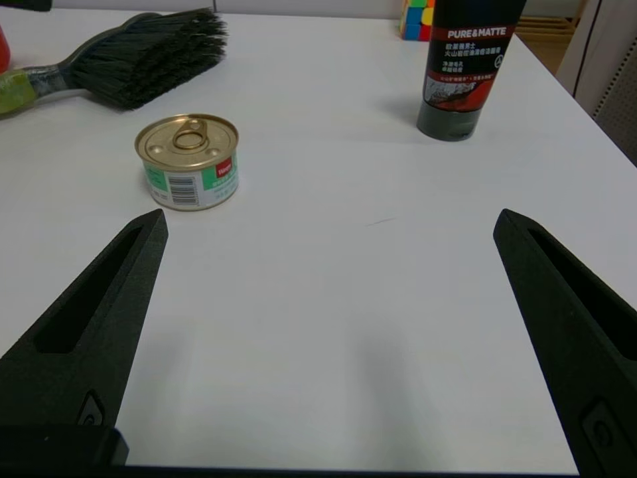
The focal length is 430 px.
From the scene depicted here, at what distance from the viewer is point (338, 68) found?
0.475 m

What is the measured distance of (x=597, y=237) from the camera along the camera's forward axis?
29.5 cm

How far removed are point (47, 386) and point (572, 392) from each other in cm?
10.3

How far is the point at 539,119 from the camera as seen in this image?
16.16 inches

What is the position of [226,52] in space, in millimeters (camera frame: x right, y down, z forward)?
(-107, -216, 491)

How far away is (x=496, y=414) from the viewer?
19.9 cm

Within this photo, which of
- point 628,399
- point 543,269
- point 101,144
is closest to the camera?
point 628,399

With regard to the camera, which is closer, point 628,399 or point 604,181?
point 628,399

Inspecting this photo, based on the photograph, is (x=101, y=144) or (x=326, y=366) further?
(x=101, y=144)

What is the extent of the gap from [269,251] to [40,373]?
0.196 metres

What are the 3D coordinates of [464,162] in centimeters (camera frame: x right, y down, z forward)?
(11.6, -6.1, 35.0)

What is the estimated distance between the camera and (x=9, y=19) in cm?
53.3

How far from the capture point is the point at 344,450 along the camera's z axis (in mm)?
183

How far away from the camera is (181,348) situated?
0.698 ft

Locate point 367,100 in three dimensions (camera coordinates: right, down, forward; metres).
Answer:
(0.047, -0.135, 0.421)

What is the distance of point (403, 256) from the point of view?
0.271 m

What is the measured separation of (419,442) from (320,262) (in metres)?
0.113

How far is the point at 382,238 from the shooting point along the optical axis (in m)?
0.282

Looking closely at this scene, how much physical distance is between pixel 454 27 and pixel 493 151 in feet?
0.351

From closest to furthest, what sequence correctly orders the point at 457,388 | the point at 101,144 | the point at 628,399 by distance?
1. the point at 628,399
2. the point at 457,388
3. the point at 101,144

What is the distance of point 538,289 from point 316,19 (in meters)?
0.574

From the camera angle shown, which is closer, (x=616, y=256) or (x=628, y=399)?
(x=628, y=399)

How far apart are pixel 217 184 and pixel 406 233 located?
12.9 centimetres
